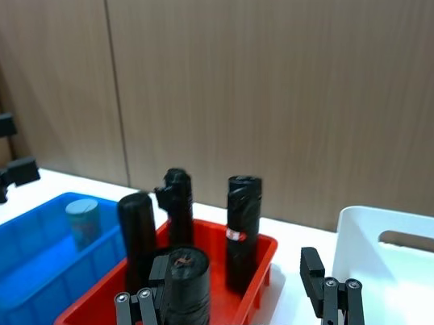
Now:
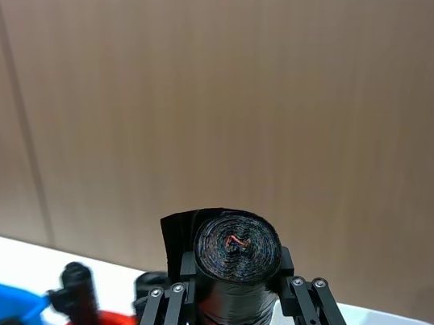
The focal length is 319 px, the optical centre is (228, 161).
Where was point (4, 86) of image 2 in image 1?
[101, 40]
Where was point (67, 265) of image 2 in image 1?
[169, 169]
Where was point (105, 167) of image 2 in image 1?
[184, 109]
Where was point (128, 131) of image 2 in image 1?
[208, 75]
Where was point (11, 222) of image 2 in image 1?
[95, 165]
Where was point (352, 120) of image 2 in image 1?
[416, 54]
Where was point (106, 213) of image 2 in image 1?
[181, 152]
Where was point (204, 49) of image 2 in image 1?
out of view
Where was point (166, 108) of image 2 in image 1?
[245, 52]
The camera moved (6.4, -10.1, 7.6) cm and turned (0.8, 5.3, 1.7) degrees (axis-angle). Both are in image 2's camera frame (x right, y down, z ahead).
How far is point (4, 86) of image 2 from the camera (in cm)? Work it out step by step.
Match in image 1: (101, 40)
Lens distortion: small
Without the rotation = (101, 40) rotated by (-0.8, -5.3, -1.7) degrees = (63, 44)
Disparity in x = 63 - 4 = 59 px
Pixels from centre = 63 - 228 = -165 px
Depth = (focal length × move right - pixels from centre × move ahead) / disparity = (319 × 6.4 - (-165) × 7.6) / 59 = (2041.6 - (-1254)) / 59 = 3295.6 / 59 = 55.9 cm
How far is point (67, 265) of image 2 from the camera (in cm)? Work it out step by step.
Match in image 1: (169, 169)
Lens distortion: small
Without the rotation = (169, 169) rotated by (-0.8, -5.3, -1.7) degrees = (138, 176)
Disparity in y = 176 - 265 = -89 px
Pixels from centre = 176 - 161 = 15 px
Depth = (focal length × move down - pixels from centre × move ahead) / disparity = (319 × (-10.1) - 15 × 7.6) / (-89) = (-3221.9 - 114) / (-89) = -3335.9 / (-89) = 37.5 cm
